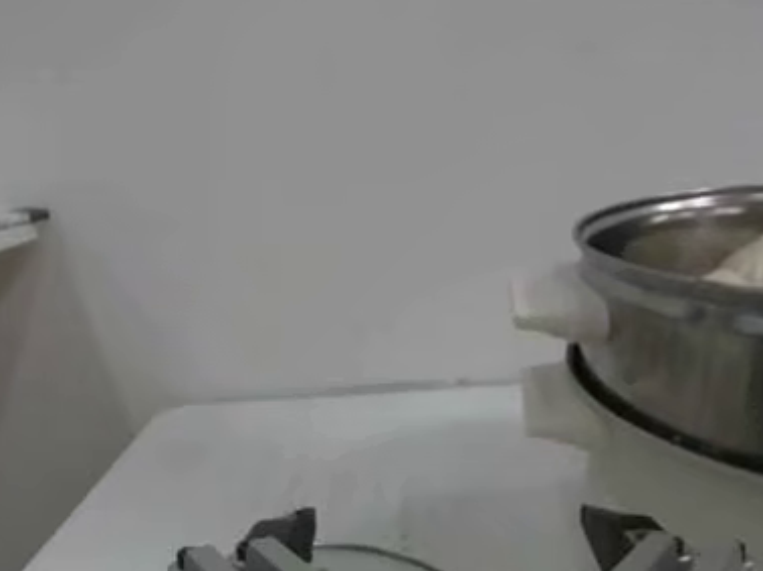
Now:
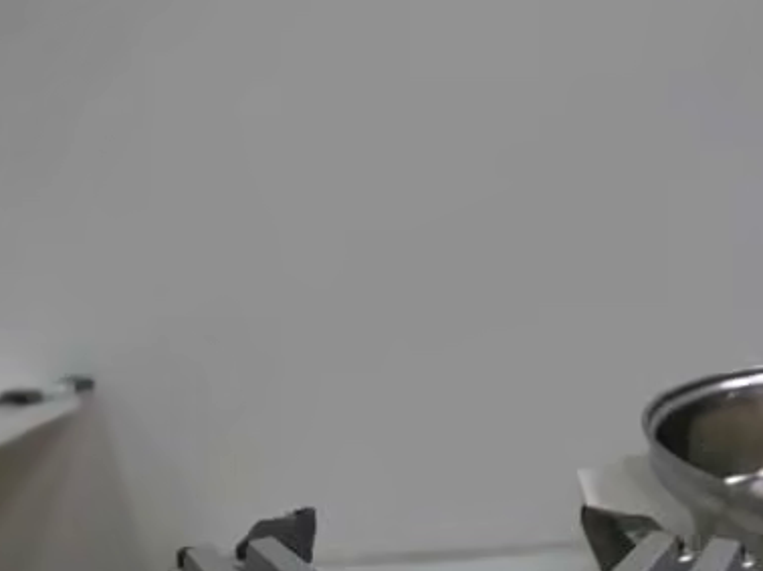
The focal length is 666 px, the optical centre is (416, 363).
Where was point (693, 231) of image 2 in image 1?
[655, 63]
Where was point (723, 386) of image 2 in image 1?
[660, 208]
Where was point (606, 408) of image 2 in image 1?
[558, 246]
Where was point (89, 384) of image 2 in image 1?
[45, 215]
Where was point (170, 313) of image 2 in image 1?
[122, 140]
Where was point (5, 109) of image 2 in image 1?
out of view
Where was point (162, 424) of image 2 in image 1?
[120, 256]
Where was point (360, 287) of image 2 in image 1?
[316, 116]
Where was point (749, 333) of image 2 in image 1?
[702, 174]
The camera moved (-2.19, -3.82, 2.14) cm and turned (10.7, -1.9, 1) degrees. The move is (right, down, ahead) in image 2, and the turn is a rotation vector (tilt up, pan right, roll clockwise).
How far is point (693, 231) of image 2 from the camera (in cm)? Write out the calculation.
Match in image 1: (655, 63)
Lens distortion: small
Corrected for the turn = (655, 63) rotated by (-10.7, 1.9, -1) degrees = (660, 196)
Disparity in y = 196 − 231 = -35 px
Pixels from centre = 196 − 363 = -167 px
Depth = (focal length × move down − pixels from centre × move ahead) / disparity = (666 × (-3.82) − (-167) × 2.14) / (-35) = (-2544.12 − (-357.38)) / (-35) = -2186.74 / (-35) = 62.5 cm
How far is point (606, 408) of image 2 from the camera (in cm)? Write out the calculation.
Match in image 1: (558, 246)
Lens distortion: small
Corrected for the turn = (558, 246) rotated by (-10.7, 1.9, -1) degrees = (578, 369)
Disparity in y = 369 − 408 = -39 px
Pixels from centre = 369 − 363 = 6 px
Depth = (focal length × move down − pixels from centre × move ahead) / disparity = (666 × (-3.82) − 6 × 2.14) / (-39) = (-2544.12 − 12.84) / (-39) = -2556.96 / (-39) = 65.6 cm
